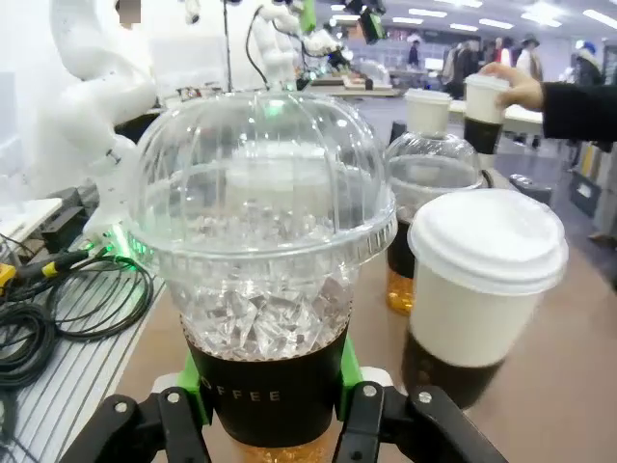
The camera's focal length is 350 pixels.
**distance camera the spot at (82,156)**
Close to 57.1 centimetres.

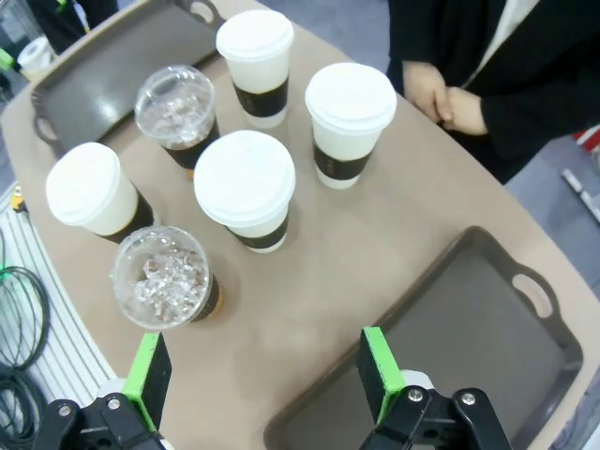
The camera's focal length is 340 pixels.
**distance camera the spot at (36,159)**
Close to 48.2 centimetres.

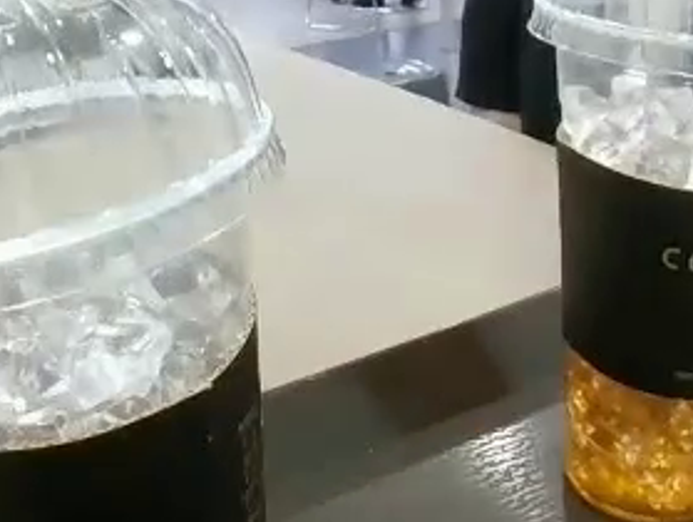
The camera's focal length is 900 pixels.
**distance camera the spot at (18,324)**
Close to 12.5 centimetres.

